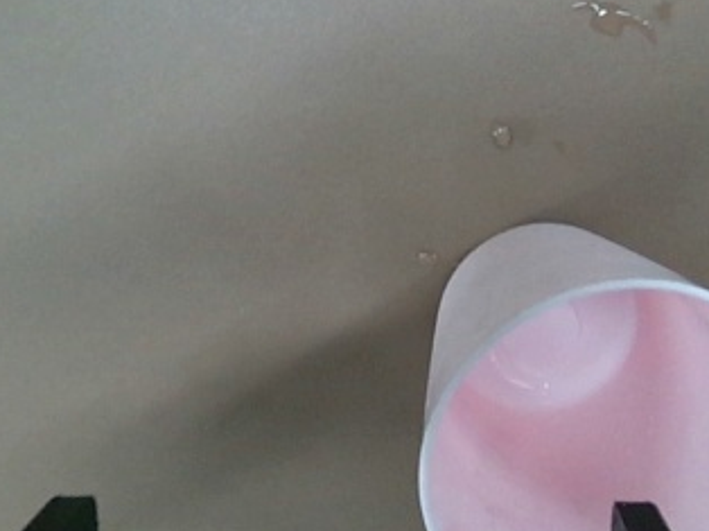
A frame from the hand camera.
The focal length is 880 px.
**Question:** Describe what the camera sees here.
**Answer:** A cup with a whitish outside and a pink inside is at the lower right, on a plain brownish-grey surface. A few clear drops of liquid are on the surface near it, and dark gripper tips show at the bottom edge.

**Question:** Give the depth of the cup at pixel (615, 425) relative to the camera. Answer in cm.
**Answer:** 23.1 cm

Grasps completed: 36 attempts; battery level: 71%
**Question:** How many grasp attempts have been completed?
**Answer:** 36 grasp attempts have been completed.

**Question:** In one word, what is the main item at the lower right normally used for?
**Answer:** Drinking

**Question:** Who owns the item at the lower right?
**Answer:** Can't tell from the photo.

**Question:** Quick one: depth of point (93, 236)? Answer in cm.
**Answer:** 24.0 cm

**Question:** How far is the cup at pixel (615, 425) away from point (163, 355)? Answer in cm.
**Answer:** 12.4 cm

